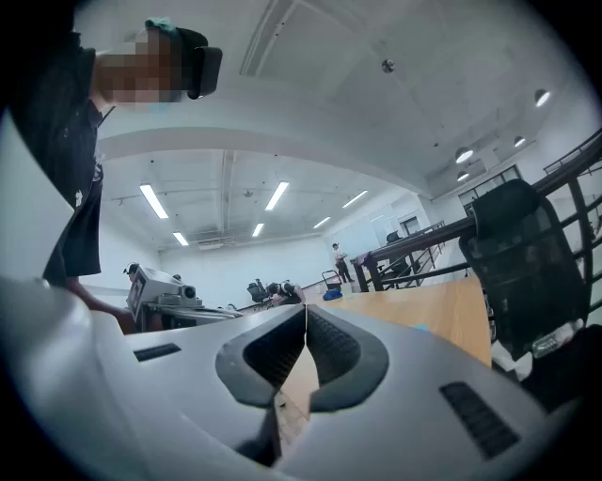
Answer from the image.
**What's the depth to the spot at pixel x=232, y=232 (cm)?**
581.0 cm

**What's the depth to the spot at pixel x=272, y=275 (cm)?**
639.6 cm

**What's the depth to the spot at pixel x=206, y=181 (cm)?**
286.7 cm

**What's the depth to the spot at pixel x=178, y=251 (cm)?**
489.6 cm

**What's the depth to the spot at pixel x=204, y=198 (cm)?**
337.8 cm

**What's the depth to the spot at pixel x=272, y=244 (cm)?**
697.2 cm

